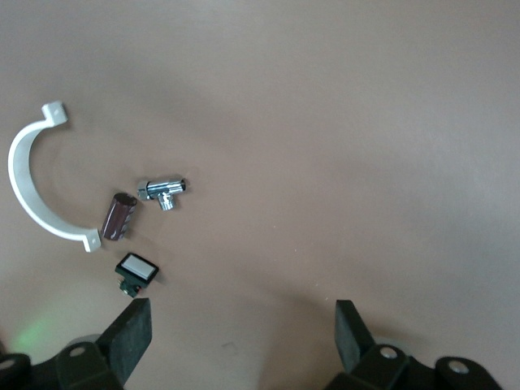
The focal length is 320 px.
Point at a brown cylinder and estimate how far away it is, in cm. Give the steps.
Position in the image: (119, 216)
Edges: (109, 239), (128, 193)
Apparent span = sqrt((128 - 109)^2 + (239 - 193)^2) = 50 px
Physical span: about 6.7 cm
Depth = focal length * physical span / apparent span = 320 * 6.7 / 50 = 42.9 cm
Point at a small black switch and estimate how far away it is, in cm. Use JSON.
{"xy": [136, 270], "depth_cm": 43.1}
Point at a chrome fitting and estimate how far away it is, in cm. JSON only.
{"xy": [164, 192], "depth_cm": 39.3}
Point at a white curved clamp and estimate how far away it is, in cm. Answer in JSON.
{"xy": [28, 192], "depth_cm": 42.9}
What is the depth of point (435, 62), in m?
0.320
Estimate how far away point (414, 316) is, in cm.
42.1
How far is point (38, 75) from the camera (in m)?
0.384
